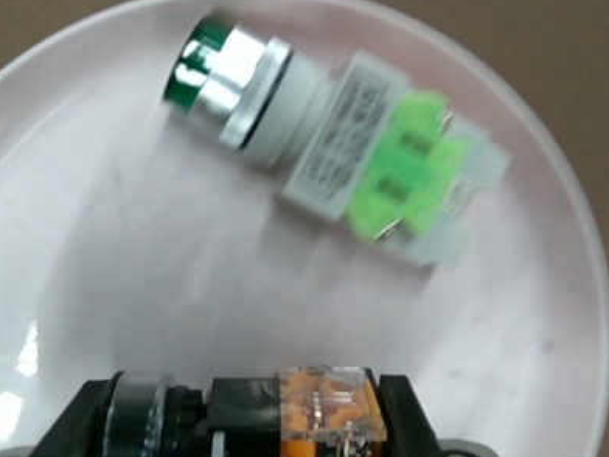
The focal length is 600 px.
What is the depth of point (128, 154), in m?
0.156
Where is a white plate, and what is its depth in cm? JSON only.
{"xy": [0, 260], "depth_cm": 15.2}
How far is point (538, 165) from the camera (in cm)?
16.0
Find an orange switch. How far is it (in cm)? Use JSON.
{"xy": [305, 439], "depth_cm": 11.7}
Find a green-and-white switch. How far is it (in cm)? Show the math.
Pixel: (328, 145)
Endpoints: (182, 48), (465, 200)
Size in pixels = sqrt((465 - 182)^2 + (200 - 48)^2) = 321 px
Physical size: about 7.7 cm
Depth = focal length * physical size / size in pixels = 600 * 7.7 / 321 = 14.4 cm
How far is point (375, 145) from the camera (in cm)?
13.9
